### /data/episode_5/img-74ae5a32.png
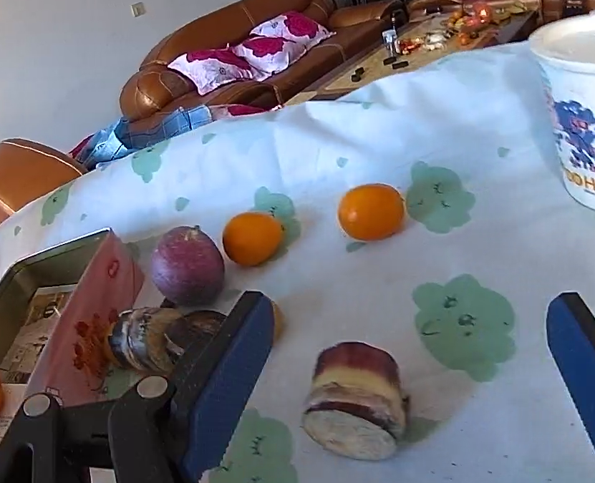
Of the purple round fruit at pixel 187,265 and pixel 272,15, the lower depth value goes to the purple round fruit at pixel 187,265.
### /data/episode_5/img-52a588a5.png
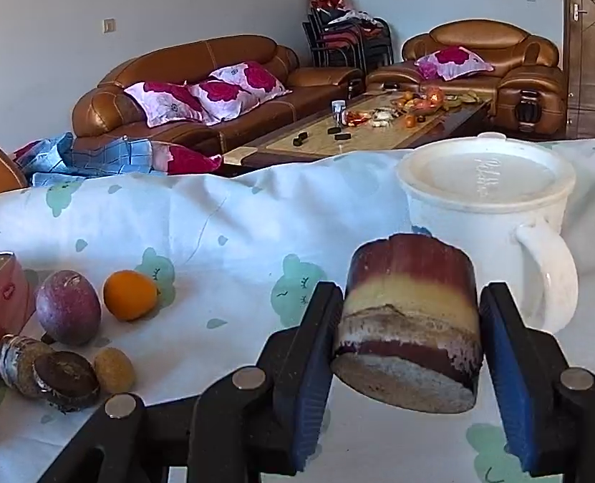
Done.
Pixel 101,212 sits 37 cm from the camera.
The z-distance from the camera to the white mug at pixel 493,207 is 19 cm.
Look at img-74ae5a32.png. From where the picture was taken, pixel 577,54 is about 17 cm away.
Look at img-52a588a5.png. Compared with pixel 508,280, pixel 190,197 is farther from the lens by 15 cm.
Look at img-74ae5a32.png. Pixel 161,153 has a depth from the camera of 38 cm.
